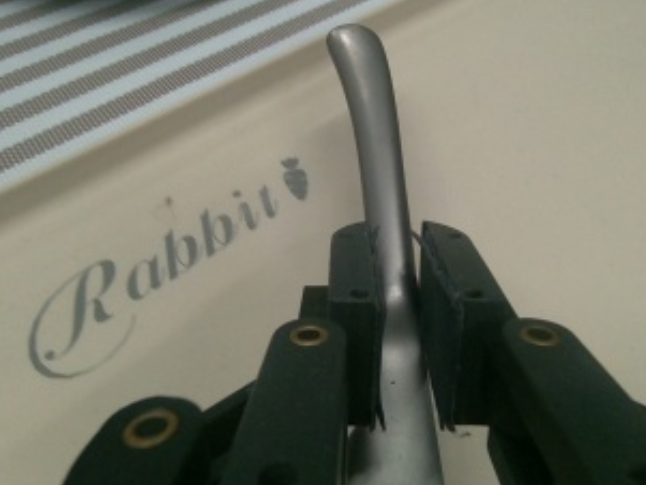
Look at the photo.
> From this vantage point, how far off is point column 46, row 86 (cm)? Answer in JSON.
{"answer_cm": 20.1}
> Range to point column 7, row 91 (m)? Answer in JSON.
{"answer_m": 0.200}
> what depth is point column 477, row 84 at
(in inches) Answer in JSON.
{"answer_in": 7.7}
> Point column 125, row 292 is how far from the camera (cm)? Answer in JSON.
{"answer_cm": 14.5}
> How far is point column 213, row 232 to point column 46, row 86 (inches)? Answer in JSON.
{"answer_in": 4.4}
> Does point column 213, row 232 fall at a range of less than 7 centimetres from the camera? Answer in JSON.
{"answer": false}
